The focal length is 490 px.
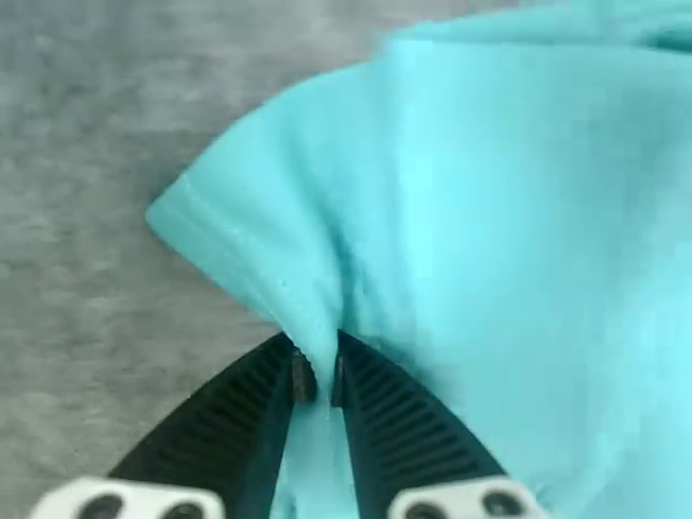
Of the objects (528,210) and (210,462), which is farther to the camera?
(528,210)

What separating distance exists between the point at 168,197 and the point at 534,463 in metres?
0.116

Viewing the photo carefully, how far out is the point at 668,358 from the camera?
0.120 meters

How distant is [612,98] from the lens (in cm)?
9.3

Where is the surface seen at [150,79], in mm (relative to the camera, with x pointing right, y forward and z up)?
(-39, 91, 34)

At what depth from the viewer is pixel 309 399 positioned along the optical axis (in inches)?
4.72

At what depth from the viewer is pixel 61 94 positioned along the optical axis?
0.303 feet

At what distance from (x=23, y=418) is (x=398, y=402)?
0.327ft

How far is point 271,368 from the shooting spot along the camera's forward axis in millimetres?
108

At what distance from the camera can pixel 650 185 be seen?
0.332 ft

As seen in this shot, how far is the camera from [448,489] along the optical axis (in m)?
0.075

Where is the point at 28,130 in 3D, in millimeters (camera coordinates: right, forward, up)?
(-64, 95, 25)

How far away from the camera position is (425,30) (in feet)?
0.290

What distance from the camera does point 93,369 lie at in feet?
0.396

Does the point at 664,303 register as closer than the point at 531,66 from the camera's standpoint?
No

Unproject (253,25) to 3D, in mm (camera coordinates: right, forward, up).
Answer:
(-19, 88, 42)

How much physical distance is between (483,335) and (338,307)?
3.6cm

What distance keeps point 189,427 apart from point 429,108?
74 millimetres

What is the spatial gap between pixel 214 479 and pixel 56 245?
6.3cm

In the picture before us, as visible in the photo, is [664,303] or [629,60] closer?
[629,60]
